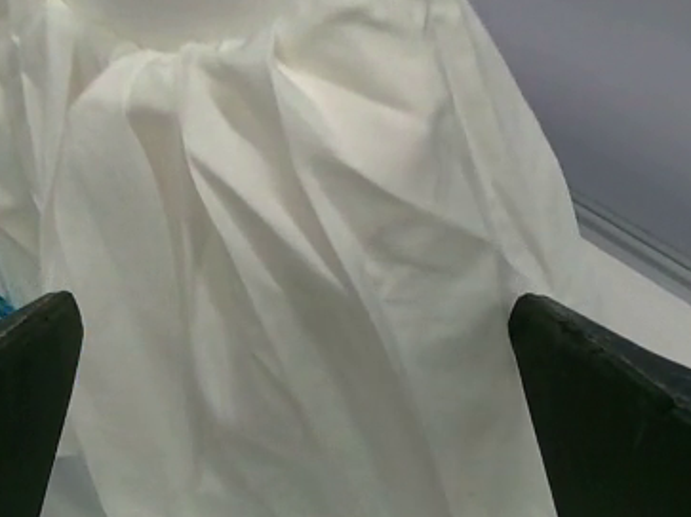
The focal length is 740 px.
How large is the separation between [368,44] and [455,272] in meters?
0.05

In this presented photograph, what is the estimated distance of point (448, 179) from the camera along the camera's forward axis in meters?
0.14

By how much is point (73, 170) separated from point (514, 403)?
113mm

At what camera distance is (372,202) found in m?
0.14

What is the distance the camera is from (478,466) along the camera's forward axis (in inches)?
6.49

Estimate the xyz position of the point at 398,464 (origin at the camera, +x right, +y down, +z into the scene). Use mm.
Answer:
(12, 46, 167)

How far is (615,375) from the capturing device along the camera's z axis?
0.356 feet

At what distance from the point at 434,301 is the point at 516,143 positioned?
0.04 m

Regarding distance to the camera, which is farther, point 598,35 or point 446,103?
point 598,35

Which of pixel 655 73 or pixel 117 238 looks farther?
pixel 655 73

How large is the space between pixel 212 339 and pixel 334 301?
3.7 centimetres

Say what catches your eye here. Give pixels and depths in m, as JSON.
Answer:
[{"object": "pleated white cloth", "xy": [271, 255], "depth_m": 0.152}]

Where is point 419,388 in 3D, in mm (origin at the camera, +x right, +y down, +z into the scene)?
(15, 27, 155)

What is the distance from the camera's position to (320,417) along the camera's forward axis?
0.17 metres

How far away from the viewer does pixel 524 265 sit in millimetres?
151

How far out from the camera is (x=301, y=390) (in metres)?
0.17

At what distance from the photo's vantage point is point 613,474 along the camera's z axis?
4.34 inches

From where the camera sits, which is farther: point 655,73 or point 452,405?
point 655,73
